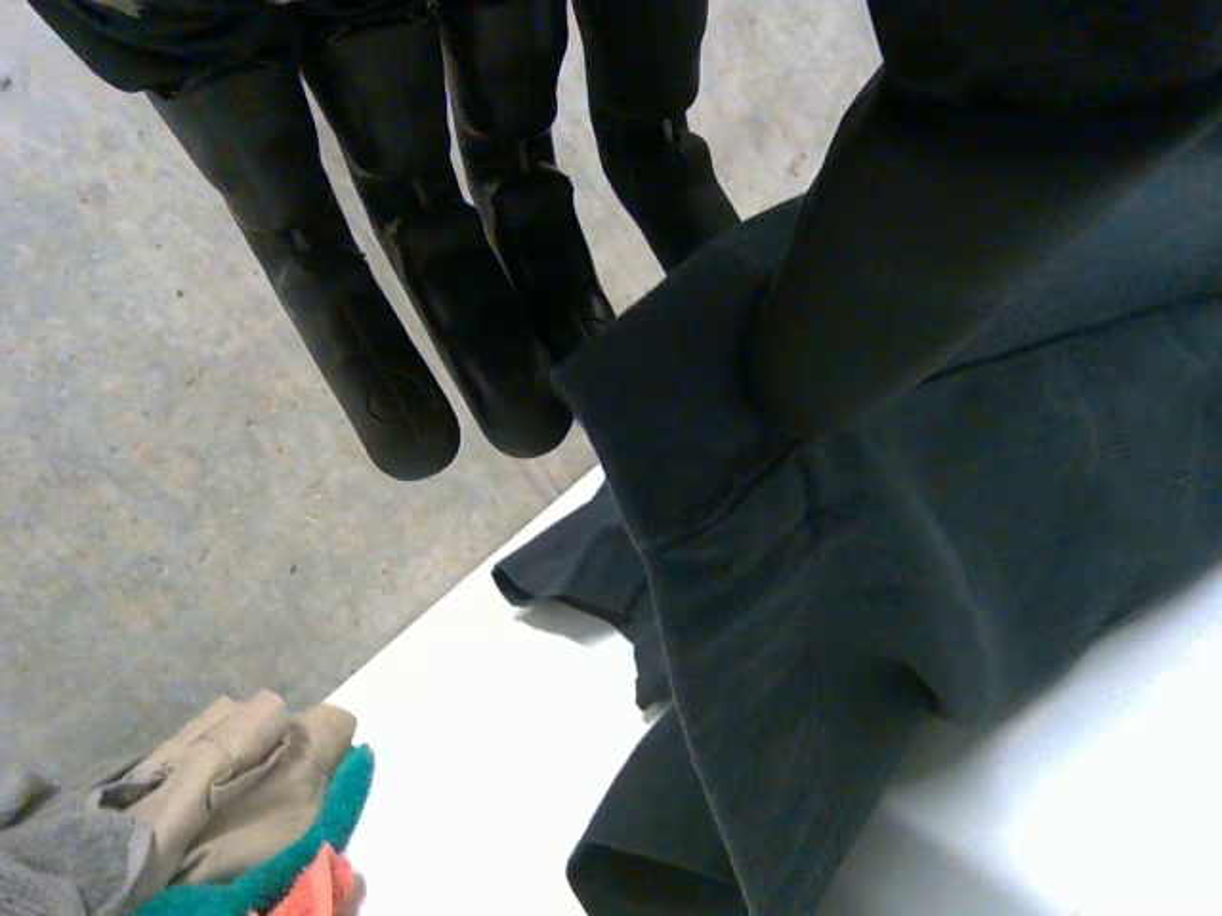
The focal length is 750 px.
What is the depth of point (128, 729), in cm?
56.4
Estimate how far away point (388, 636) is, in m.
0.637
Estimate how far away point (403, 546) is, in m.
0.639
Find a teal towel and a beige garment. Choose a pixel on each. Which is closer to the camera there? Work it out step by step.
Teal towel: pixel (260, 888), depth ~ 31.9 cm
Beige garment: pixel (243, 834), depth ~ 36.0 cm
Depths: 31.9 < 36.0
Closer: teal towel
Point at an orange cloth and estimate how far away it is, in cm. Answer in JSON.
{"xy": [329, 888], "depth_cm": 30.6}
